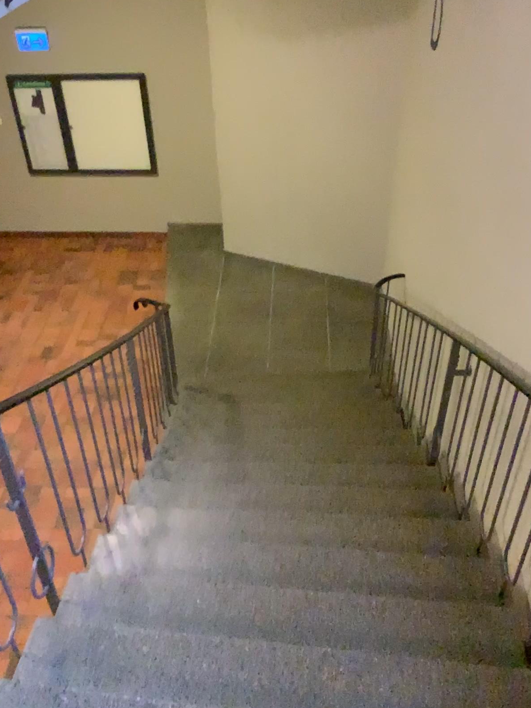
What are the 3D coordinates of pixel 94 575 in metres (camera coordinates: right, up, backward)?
(-0.65, -0.84, -2.73)

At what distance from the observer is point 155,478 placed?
3.80m

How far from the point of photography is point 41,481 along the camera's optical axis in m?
2.58

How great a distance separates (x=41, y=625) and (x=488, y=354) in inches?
80.1

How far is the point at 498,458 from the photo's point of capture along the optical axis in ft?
9.56

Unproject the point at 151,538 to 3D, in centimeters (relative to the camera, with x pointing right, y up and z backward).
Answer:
(-49, -79, -307)

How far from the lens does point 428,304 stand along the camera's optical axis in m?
4.65

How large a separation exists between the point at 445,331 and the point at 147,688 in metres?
2.45

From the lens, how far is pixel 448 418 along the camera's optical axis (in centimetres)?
382

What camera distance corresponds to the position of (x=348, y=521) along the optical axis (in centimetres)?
329

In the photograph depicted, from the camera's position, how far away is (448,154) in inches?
165

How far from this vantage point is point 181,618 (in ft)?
7.98

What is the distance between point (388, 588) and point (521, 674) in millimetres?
572

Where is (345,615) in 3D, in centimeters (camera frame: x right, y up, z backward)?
(28, -91, -251)

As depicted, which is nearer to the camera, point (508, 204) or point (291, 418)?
point (508, 204)

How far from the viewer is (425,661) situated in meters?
2.29

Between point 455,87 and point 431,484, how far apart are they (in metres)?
2.21

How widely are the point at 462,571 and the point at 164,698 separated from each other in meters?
1.35

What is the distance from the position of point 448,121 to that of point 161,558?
9.76 feet
